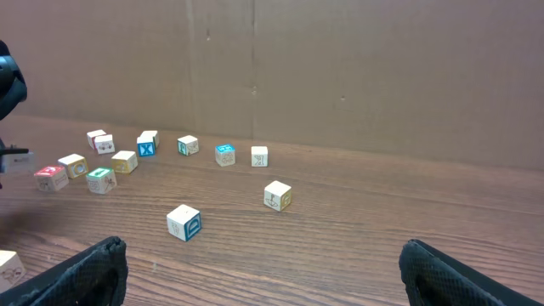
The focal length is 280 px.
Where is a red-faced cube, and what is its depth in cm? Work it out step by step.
Position in the image: (51, 177)
Opposite edges: (47, 166), (55, 190)
Span in pixels = sqrt((55 - 47)^2 + (190 - 166)^2) = 25 px
Real span: about 4.1 cm
Depth = focal length * real span / span in pixels = 280 * 4.1 / 25 = 45.9 cm
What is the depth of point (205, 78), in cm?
62.1
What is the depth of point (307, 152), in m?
0.597
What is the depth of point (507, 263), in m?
0.330
